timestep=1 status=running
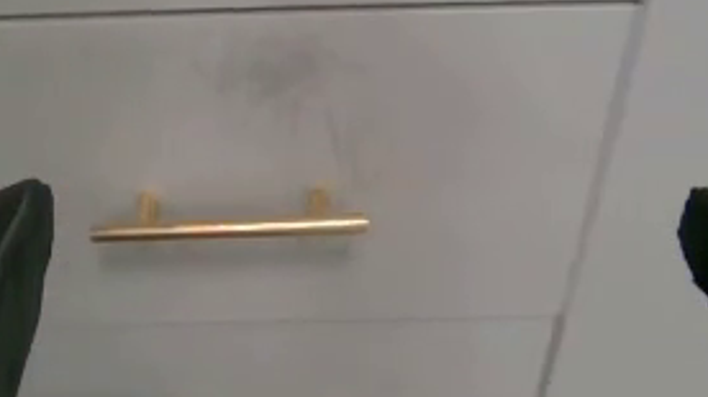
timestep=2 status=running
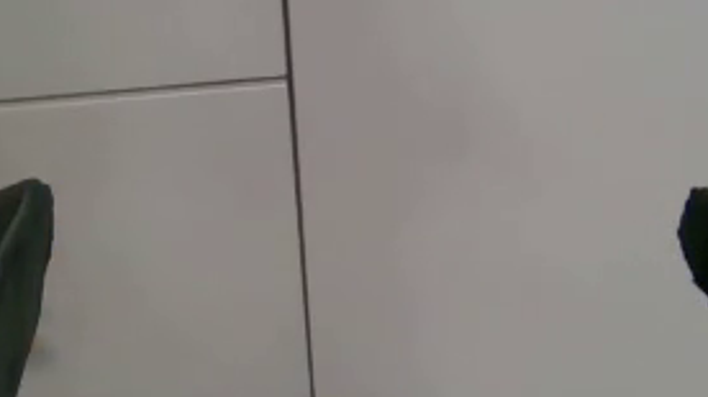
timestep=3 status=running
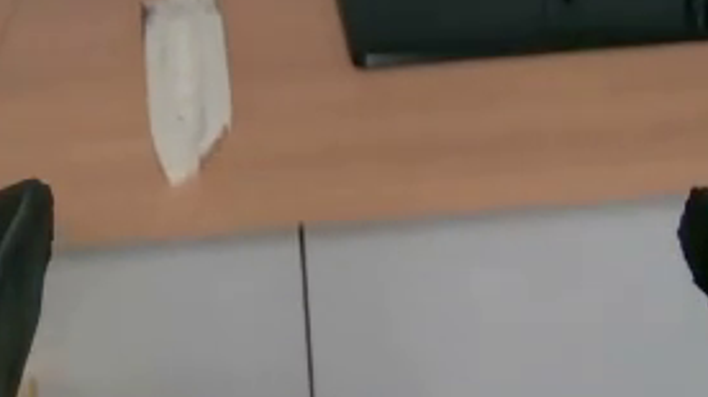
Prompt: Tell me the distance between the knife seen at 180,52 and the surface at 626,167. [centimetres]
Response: around 22.7 centimeters

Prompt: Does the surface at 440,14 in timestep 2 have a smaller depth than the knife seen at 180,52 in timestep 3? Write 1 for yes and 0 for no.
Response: 1

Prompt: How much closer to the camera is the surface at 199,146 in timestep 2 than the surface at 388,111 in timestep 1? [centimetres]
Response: 8.9 centimeters

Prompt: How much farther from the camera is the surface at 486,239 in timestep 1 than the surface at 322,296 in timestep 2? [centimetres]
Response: 7.9 centimeters

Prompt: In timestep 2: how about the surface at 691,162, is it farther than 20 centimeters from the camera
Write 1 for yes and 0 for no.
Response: 1

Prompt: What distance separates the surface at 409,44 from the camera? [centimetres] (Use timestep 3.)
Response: around 44.8 centimeters

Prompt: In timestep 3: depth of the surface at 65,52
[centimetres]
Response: around 44.8 centimeters

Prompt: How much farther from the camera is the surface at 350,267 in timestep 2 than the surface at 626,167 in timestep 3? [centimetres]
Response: 6.4 centimeters

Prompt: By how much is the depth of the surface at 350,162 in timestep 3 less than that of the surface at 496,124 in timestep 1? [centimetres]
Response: 9.6 centimeters

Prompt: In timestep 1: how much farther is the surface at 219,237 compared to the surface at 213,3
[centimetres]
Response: around 8.4 centimeters

